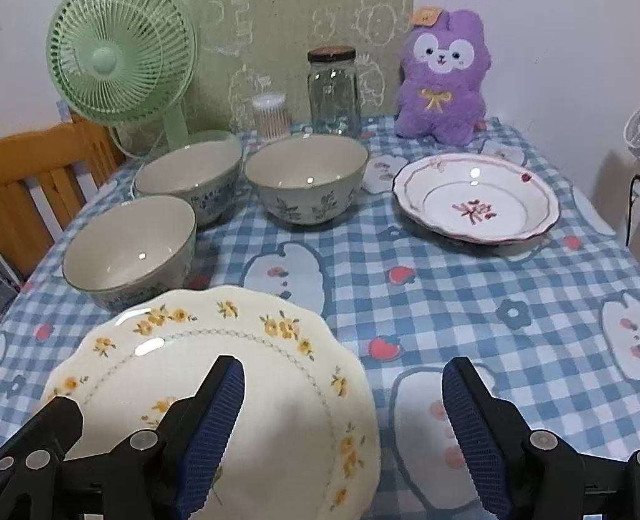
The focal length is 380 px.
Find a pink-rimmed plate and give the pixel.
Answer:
[476,204]

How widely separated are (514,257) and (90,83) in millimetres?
518

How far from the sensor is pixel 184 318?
0.837 feet

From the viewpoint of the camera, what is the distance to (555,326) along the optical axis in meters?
0.261

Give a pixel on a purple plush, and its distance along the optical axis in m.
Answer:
(441,80), 0.487 m

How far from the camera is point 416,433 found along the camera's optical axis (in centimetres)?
21.7

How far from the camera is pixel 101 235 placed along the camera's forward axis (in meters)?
0.320

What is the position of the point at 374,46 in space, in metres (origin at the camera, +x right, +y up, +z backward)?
(0.085, 0.351, -0.556)

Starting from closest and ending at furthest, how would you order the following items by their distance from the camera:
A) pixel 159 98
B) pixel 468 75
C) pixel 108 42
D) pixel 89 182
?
pixel 108 42, pixel 159 98, pixel 468 75, pixel 89 182

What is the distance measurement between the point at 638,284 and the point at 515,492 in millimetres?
345

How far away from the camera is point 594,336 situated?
9.67 inches

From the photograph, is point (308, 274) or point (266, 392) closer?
point (266, 392)

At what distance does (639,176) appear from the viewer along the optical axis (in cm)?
51.1

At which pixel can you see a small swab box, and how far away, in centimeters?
(271, 115), 56.1 centimeters

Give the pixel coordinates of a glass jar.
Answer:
(334, 93)

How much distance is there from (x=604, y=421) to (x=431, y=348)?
0.141 meters

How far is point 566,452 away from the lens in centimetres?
6.3

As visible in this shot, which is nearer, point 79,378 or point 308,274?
point 79,378

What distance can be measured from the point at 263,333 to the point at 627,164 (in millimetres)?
880

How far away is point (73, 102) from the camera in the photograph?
0.412 metres

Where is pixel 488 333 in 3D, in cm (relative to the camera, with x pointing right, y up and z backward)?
(12.6, -5.5, -26.7)
